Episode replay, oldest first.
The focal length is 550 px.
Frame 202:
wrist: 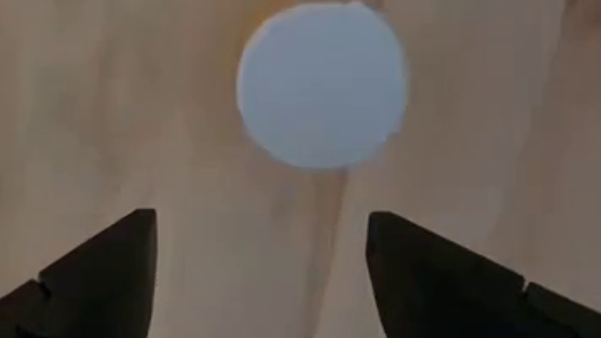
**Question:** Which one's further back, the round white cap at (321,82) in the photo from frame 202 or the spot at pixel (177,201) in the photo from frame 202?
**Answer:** The spot at pixel (177,201) in the photo from frame 202

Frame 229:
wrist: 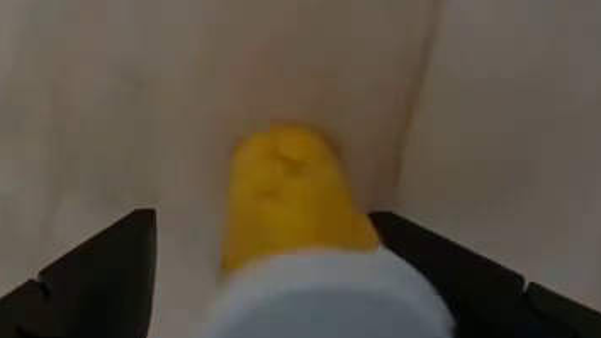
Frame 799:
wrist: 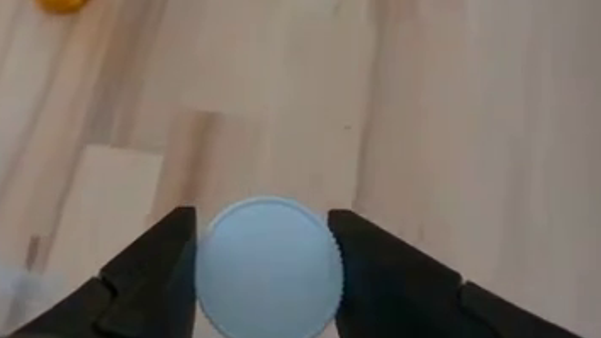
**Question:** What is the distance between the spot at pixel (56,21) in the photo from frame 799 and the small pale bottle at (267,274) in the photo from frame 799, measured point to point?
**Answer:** 9.9 inches

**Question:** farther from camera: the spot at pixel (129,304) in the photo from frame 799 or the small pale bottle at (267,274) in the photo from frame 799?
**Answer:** The small pale bottle at (267,274) in the photo from frame 799

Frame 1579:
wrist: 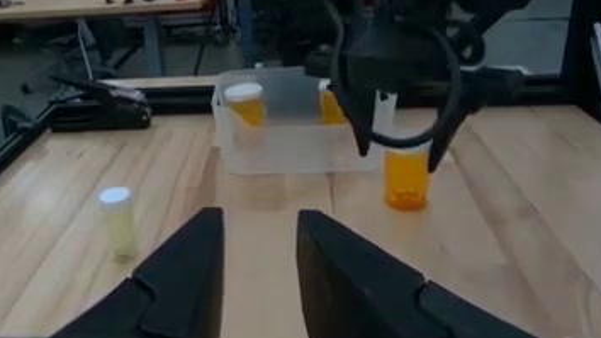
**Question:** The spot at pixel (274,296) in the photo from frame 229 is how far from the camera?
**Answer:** 2.1 inches

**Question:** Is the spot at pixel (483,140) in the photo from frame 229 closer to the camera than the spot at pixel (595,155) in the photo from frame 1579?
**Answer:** Yes

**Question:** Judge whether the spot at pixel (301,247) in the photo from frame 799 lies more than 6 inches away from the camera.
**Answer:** No

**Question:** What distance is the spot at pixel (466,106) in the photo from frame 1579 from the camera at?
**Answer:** 18.2 inches

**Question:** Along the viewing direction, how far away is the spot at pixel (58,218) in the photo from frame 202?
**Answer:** 6.0 inches

